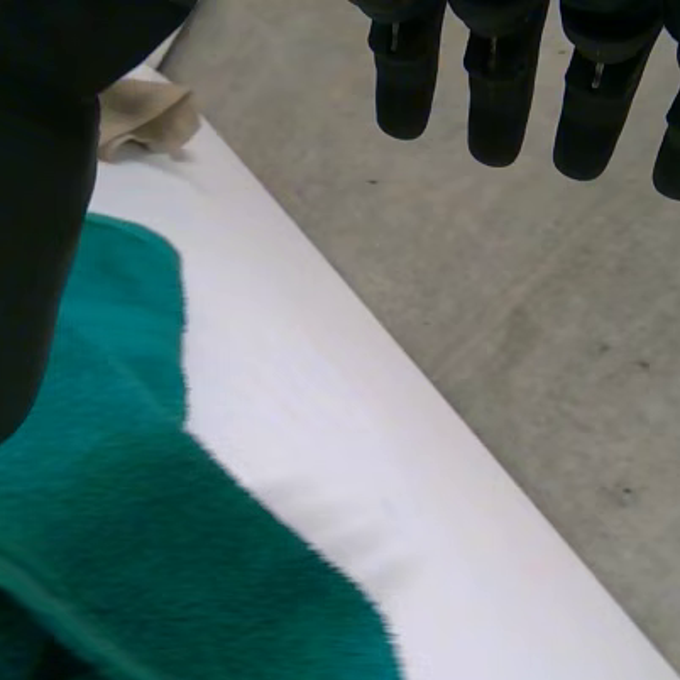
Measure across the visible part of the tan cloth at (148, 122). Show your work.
Actual size ≈ 5.7 cm
Edges: (148, 82), (148, 148)
Apparent size = 148 - 82 = 66 px
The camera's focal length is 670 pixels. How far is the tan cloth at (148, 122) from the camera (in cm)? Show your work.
Distance from the camera = focal length · actual size / apparent size = 670 · 5.7 / 66 = 57.9 cm
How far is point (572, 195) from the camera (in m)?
0.635
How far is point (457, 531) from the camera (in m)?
0.492
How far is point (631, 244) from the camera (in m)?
0.611
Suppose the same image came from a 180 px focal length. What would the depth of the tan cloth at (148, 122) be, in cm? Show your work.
Distance from the camera = focal length · actual size / apparent size = 180 · 5.7 / 66 = 15.5 cm
